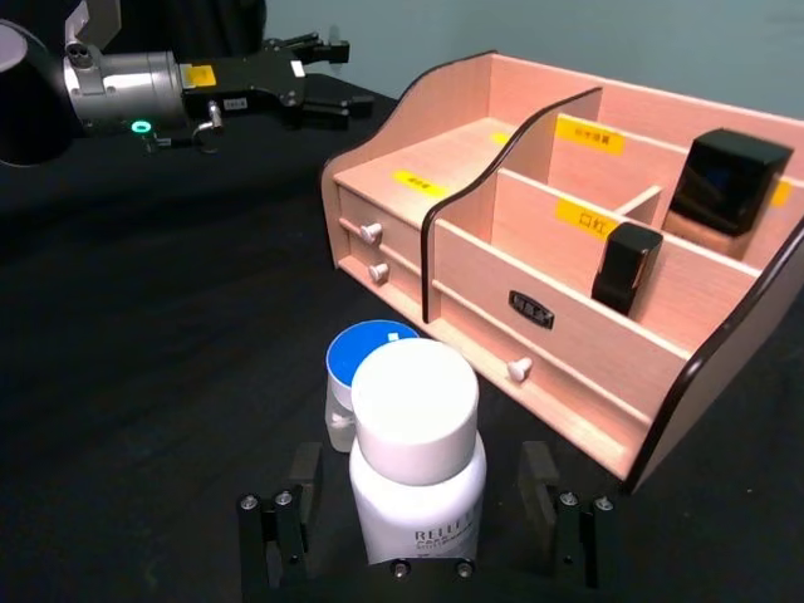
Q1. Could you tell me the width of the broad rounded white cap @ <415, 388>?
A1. approximately 3.2 centimetres

